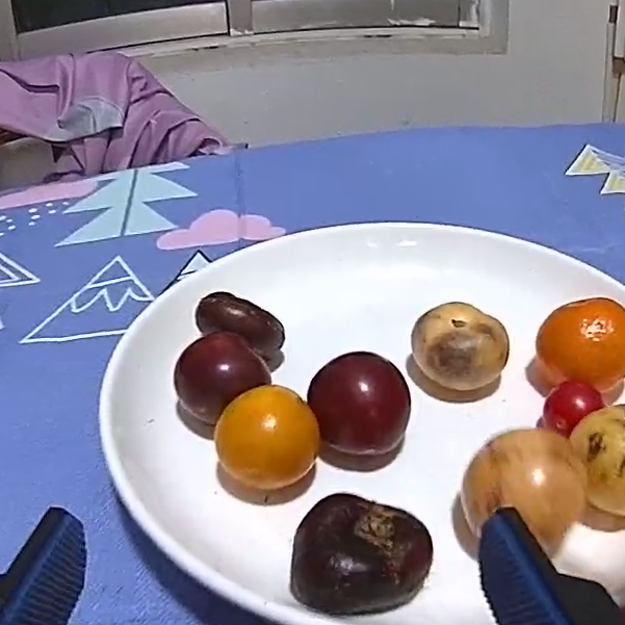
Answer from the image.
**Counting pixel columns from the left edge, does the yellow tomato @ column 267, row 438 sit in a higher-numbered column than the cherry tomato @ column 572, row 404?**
No

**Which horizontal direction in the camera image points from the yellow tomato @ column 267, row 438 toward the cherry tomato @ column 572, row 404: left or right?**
Right

